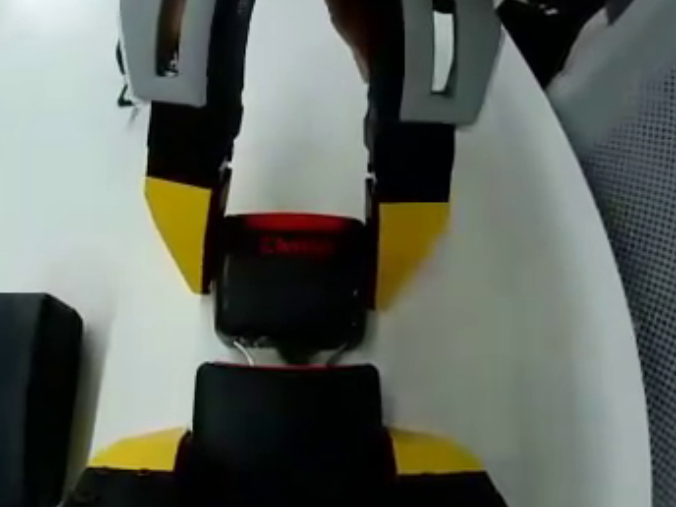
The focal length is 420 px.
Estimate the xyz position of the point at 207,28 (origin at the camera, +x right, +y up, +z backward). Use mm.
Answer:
(-33, 59, -94)

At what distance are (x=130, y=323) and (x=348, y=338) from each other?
0.267 ft

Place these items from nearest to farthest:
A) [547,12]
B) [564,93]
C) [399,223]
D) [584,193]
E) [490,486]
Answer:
[490,486] < [399,223] < [584,193] < [564,93] < [547,12]

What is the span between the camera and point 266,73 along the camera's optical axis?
222 mm

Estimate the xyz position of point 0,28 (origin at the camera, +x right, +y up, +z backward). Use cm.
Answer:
(-31.3, 21.5, -25.7)

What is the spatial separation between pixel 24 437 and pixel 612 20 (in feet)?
1.198

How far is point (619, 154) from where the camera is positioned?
0.203 m

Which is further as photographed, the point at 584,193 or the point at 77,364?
the point at 584,193

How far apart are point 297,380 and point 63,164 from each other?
167 mm

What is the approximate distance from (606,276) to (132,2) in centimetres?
21.8

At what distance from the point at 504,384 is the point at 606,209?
0.138 m

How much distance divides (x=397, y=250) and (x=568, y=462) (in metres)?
0.109

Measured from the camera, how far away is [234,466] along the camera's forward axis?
0.096m

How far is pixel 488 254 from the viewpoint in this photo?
173 mm

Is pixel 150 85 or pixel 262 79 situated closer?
pixel 150 85

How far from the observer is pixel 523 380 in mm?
146

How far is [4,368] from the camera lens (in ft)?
0.324

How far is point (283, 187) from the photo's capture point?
18.1 cm

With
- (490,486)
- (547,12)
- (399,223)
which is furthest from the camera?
(547,12)

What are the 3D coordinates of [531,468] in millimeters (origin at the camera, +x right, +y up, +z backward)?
(74, -79, -129)

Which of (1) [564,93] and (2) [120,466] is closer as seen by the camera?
(2) [120,466]

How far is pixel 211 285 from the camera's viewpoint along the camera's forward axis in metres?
0.151

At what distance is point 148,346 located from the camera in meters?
0.139
